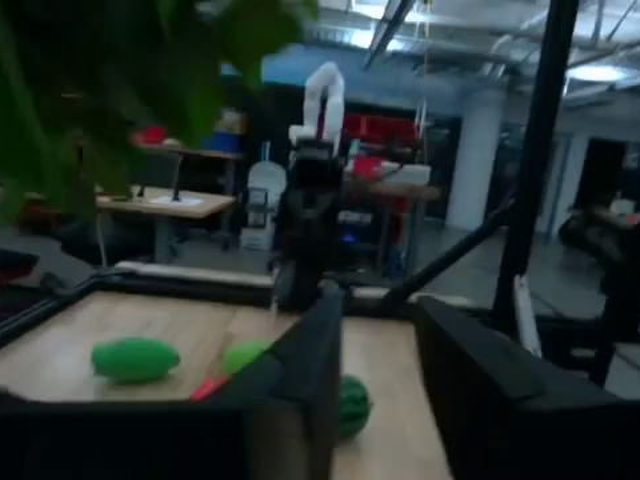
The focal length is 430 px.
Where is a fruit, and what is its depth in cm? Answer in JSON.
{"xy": [132, 360], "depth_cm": 46.9}
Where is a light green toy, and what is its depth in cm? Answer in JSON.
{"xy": [236, 354], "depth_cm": 51.4}
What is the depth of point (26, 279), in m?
2.662
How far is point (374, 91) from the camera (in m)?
5.218
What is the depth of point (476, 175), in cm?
523.1
